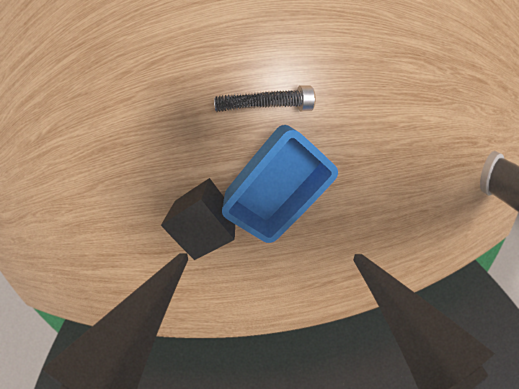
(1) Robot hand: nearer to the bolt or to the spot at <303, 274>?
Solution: the bolt
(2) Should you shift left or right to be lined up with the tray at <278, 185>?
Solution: right
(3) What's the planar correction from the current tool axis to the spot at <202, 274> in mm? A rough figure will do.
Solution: 89 mm left, then 115 mm down
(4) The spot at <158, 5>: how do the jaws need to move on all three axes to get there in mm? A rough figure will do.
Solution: 108 mm left, then 214 mm up, then 76 mm forward
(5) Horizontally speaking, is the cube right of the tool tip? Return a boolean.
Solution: false
